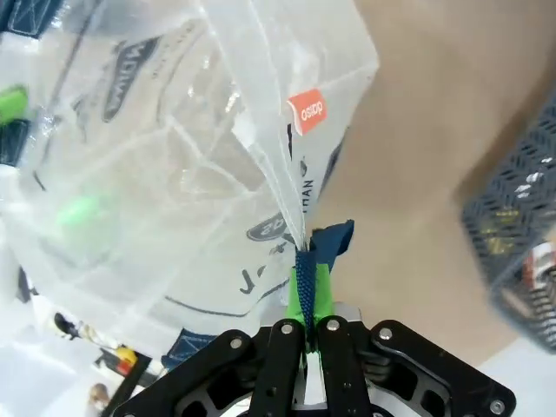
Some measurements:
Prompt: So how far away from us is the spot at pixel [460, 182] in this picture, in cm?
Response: 35.8 cm.

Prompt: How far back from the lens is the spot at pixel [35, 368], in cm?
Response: 76.4 cm.

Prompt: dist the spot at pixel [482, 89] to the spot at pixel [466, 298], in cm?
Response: 32.5 cm.

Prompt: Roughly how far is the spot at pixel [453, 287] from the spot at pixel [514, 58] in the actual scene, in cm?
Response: 34.4 cm.

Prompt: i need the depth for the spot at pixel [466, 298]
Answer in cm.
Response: 44.1 cm.

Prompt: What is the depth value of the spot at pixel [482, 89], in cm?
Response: 29.7 cm.

